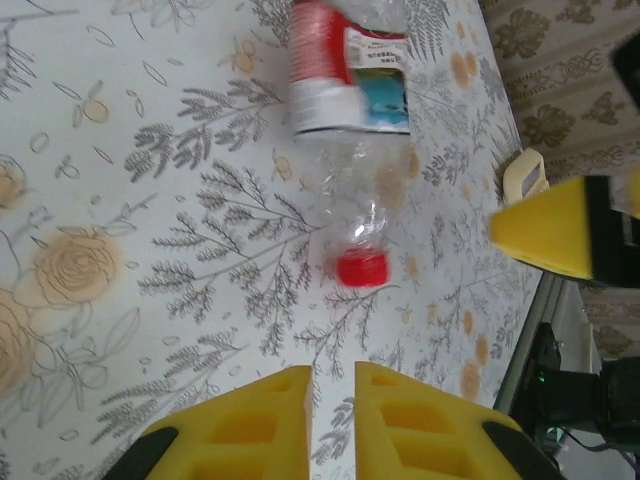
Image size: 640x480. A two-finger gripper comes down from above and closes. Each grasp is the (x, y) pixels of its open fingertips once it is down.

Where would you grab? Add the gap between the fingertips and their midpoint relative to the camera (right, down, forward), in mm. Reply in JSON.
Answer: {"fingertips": [[346, 304], [348, 237]], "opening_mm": 43, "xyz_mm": [15, 19, 246]}

